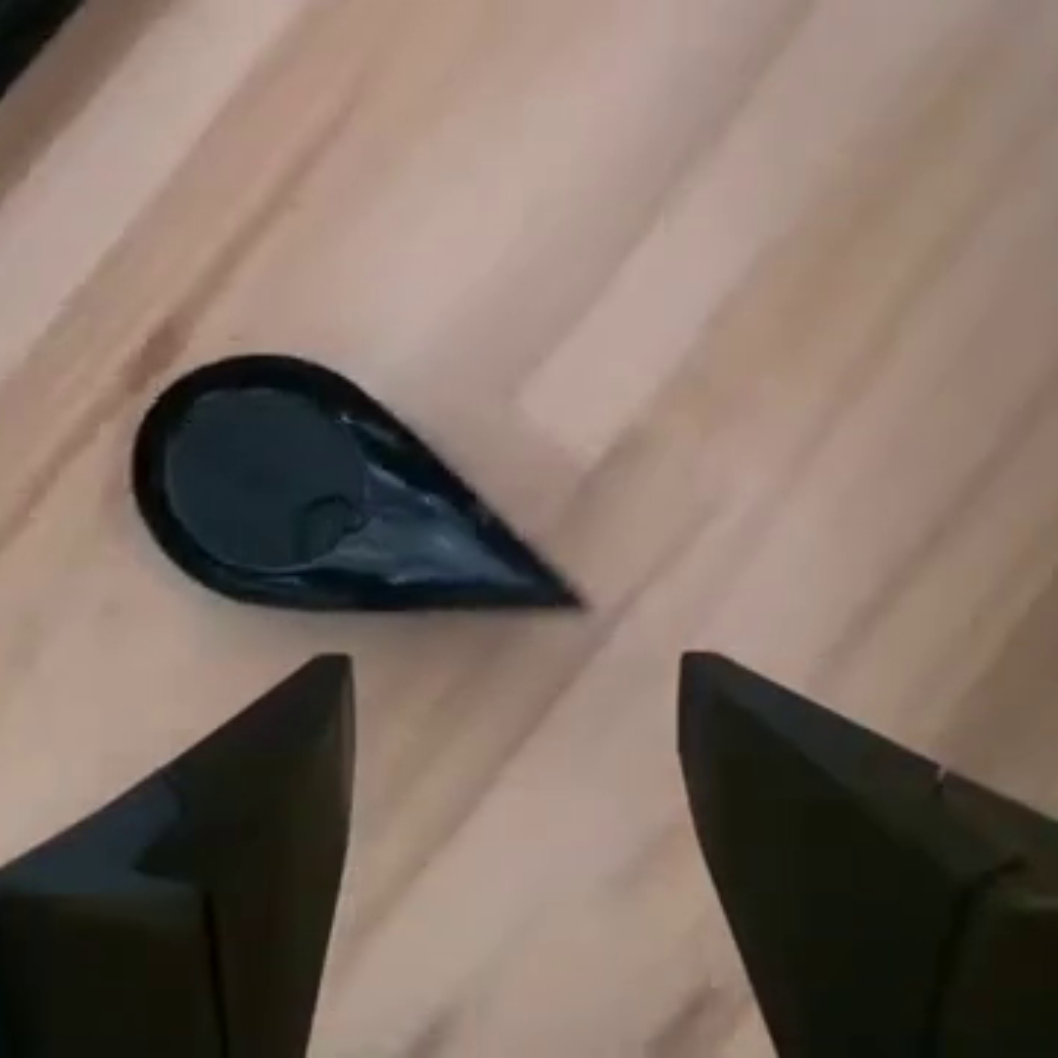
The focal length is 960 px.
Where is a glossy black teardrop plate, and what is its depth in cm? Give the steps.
Pixel: (307, 509)
Endpoints: (357, 389), (357, 609)
Span in pixels = 609 − 389 = 220 px
Actual span ≈ 4.5 cm
Distance = focal length × actual span / span in pixels = 960 × 4.5 / 220 = 19.6 cm
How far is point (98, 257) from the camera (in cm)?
20.8
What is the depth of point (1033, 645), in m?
0.200
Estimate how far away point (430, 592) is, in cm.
18.9
